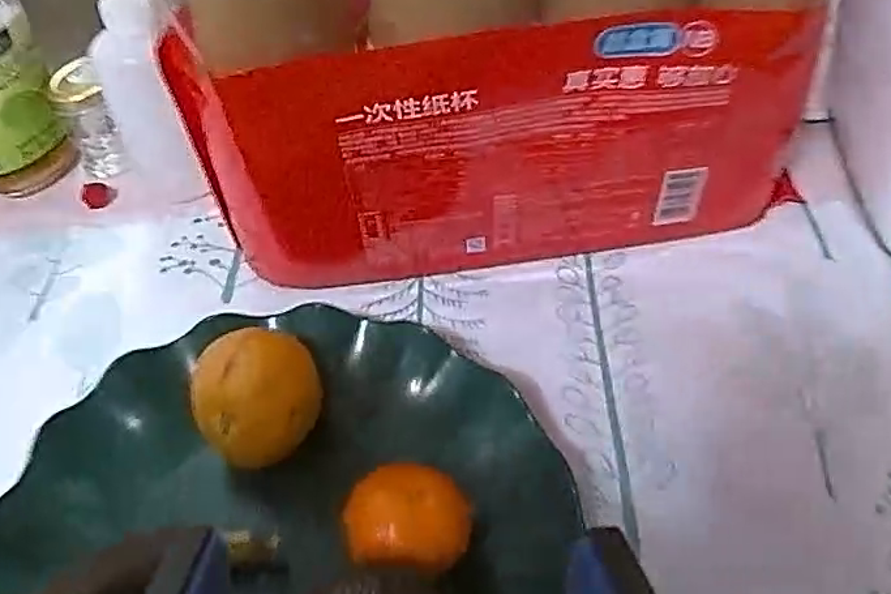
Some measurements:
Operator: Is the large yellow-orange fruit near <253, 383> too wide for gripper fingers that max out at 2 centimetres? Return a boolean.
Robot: true
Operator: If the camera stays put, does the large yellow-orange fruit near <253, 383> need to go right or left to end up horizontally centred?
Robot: right
